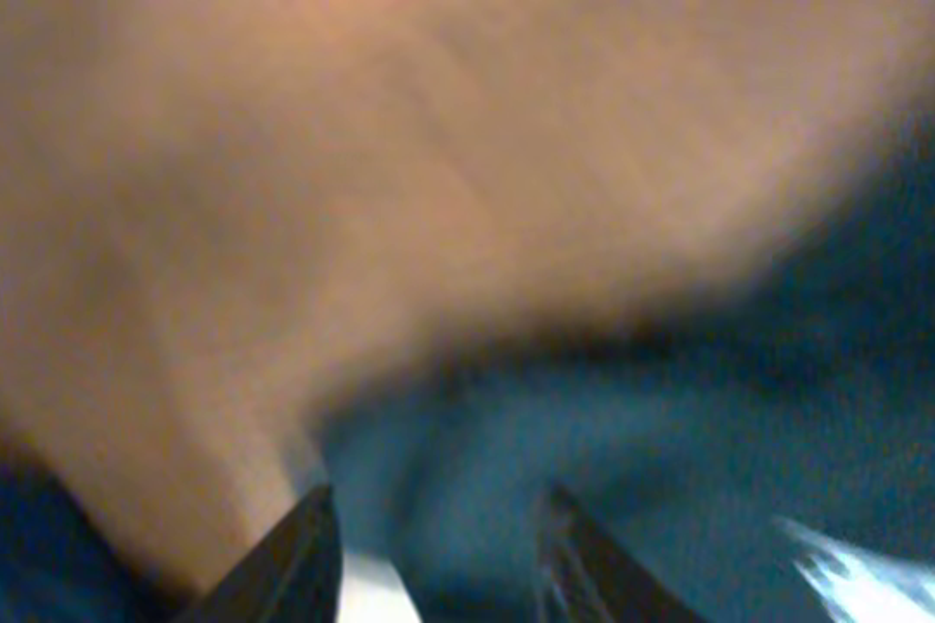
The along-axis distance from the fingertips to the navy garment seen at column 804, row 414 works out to 5 cm.
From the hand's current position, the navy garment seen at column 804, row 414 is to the right.
